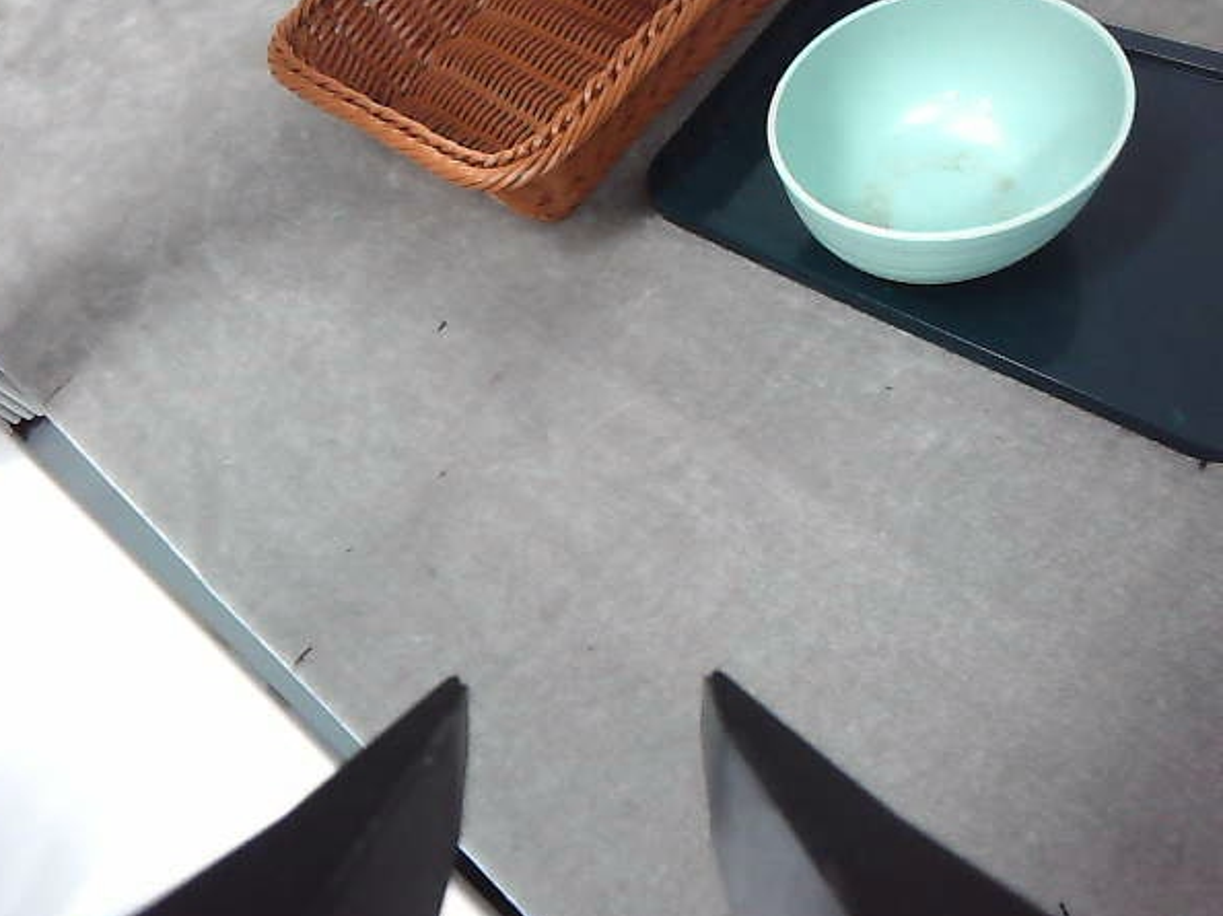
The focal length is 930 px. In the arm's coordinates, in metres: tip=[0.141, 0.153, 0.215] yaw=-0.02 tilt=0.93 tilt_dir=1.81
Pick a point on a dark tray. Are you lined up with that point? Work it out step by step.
Dark tray: pixel (1106, 320)
Spot straight below the gripper: (784, 886)
Gap right in the picture ≈ 0.133 m
Gap up in the picture ≈ 0.184 m
Picture right, in the arm's axes = (cos(yaw), sin(yaw)) = (cos(-0.02), sin(-0.02)) = (1.000, -0.020)
Picture up, in the arm's axes = (-sin(yaw), cos(yaw)) = (0.020, 1.000)
Move = gap right * picture right + gap up * picture up = 0.133 * (1.000, -0.020) + 0.184 * (0.020, 1.000) = (0.137, 0.181) m
Target = tip + move = (0.141, 0.153) + (0.137, 0.181) = (0.278, 0.334) m
Length of the move = sqrt(0.137^2 + 0.181^2) = 0.227 m
Lined up (within 0.02 m)? 0.227 >= 0.02, so no
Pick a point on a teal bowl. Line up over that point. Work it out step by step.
Teal bowl: pixel (946, 126)
Spot straight below the gripper: (784, 886)
Gap right in the picture ≈ 0.095 m
Gap up in the picture ≈ 0.280 m
Picture right, in the arm's axes = (cos(yaw), sin(yaw)) = (cos(-0.02), sin(-0.02)) = (1.000, -0.020)
Picture up, in the arm's axes = (-sin(yaw), cos(yaw)) = (0.020, 1.000)
Move = gap right * picture right + gap up * picture up = 0.095 * (1.000, -0.020) + 0.280 * (0.020, 1.000) = (0.101, 0.278) m
Target = tip + move = (0.141, 0.153) + (0.101, 0.278) = (0.242, 0.431) m
Length of the move = sqrt(0.101^2 + 0.278^2) = 0.296 m
Already lined up (within 0.02 m)? 0.296 >= 0.02, so no
